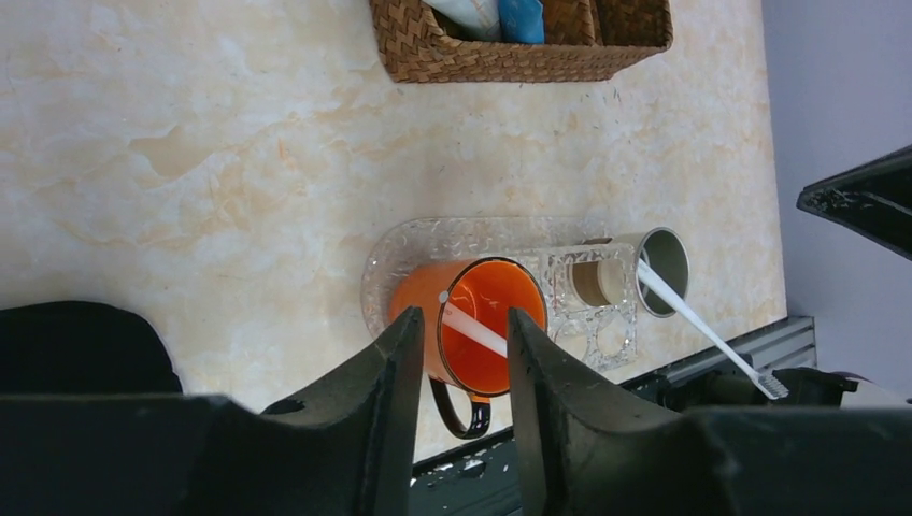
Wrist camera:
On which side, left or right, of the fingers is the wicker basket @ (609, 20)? That's right.
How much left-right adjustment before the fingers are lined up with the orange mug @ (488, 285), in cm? Maybe 1.8 centimetres to the right.
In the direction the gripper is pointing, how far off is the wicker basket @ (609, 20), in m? 0.416 metres more.
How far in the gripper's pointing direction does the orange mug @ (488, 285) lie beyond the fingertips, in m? About 0.121 metres.
